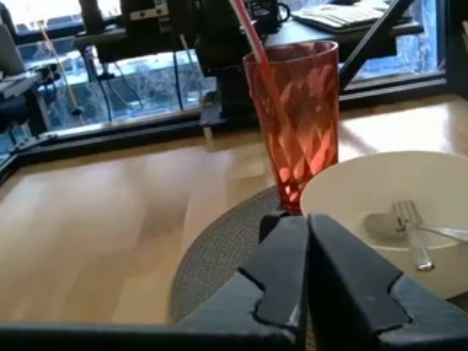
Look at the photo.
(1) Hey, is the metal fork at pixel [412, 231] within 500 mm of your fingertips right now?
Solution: Yes
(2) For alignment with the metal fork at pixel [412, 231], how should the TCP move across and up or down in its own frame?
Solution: 108 mm right; 131 mm down
